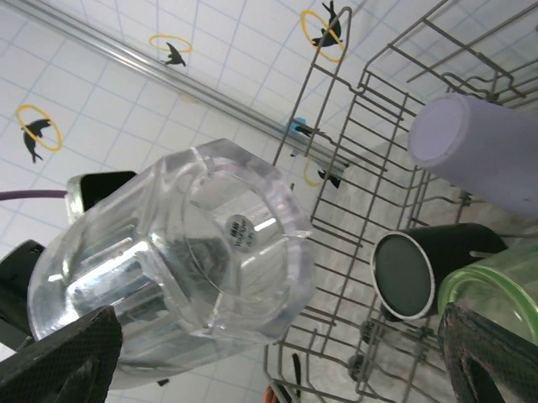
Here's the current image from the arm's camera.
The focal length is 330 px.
If the wrist camera were remounted upside down, on which side of the gripper would the black mug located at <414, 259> show up in its photos, right or left?
A. left B. right
Answer:
A
If grasping right here misses the black mug, was the gripper too far to the left or right in the camera view?
A. right B. left
Answer:
B
If one arm comes in from the left edge of the photo and another from the right, which arm is nearer to the dish rack located at <380, 176>, right or left?
A. right B. left
Answer:
A
